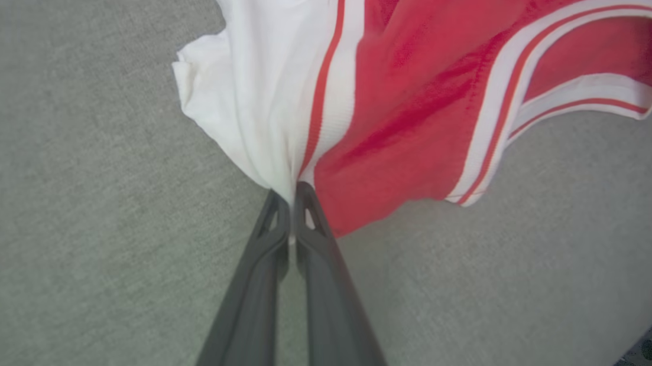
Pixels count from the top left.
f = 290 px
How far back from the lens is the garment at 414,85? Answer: Looks like 0.126 meters.
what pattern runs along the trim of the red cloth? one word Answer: stripes
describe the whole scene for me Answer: A dark two-fingered gripper reaches in from the bottom and holds a bunched part of a red and white garment. The fabric has striped trim and lies crumpled across the top of a plain grey surface.
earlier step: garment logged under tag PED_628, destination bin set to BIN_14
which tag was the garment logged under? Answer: PED_628
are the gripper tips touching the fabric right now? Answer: yes, they're touching it
